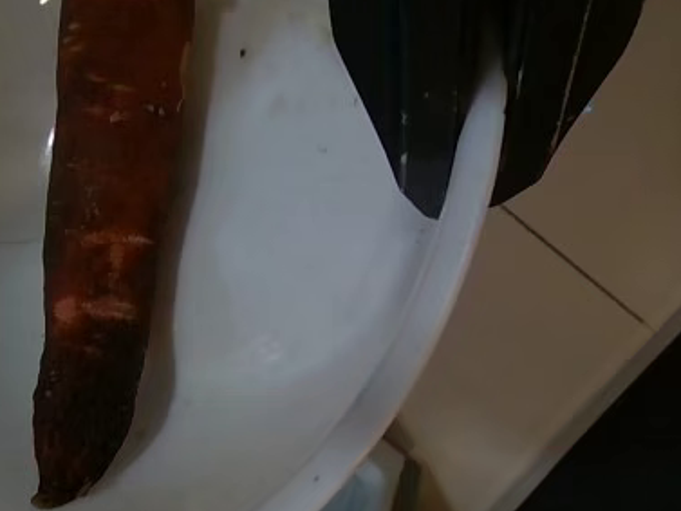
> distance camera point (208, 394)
Point (208, 394) sits about 14.0 cm away.
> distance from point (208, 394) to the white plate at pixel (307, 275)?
Just about 3.1 cm.
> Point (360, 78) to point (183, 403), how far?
Close to 8.7 cm.
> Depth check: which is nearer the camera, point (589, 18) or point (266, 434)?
I'd say point (589, 18).
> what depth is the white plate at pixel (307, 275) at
About 13.3 cm.
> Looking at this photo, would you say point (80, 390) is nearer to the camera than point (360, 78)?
no
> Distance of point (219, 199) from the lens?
The camera is 14.9 cm from point (219, 199).
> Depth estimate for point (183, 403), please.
Close to 14.3 cm.
